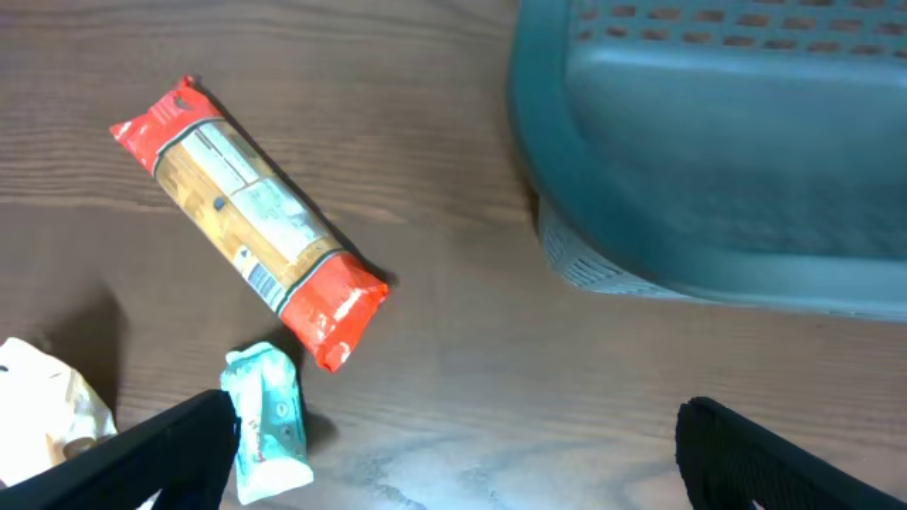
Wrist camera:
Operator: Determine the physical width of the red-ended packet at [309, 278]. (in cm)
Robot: 8.2 centimeters.
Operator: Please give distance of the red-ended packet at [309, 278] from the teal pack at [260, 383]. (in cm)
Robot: 8.9 centimeters.
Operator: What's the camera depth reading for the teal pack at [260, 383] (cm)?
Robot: 35.6 centimeters.
